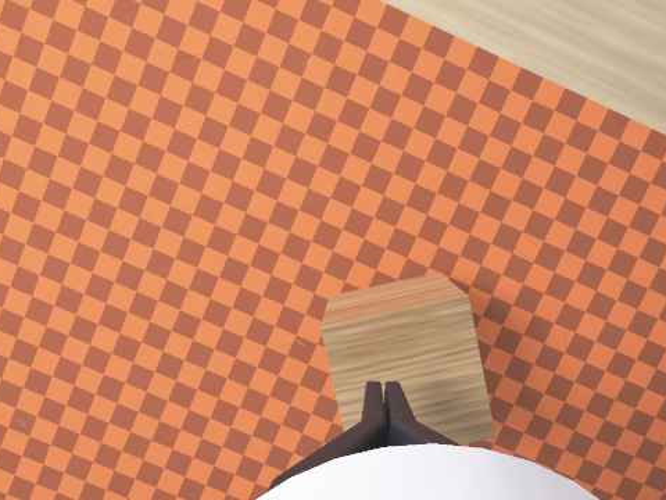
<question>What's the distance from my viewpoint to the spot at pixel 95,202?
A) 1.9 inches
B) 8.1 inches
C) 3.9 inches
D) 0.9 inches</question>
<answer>B</answer>
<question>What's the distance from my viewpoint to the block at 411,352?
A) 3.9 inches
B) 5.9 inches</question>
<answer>B</answer>
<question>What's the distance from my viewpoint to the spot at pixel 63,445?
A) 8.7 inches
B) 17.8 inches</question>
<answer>A</answer>
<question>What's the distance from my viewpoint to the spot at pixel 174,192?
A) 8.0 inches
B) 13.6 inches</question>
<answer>A</answer>
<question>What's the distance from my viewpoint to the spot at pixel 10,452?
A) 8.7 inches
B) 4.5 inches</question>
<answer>A</answer>
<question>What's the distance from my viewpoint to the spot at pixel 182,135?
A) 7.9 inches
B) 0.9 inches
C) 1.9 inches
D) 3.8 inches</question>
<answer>A</answer>
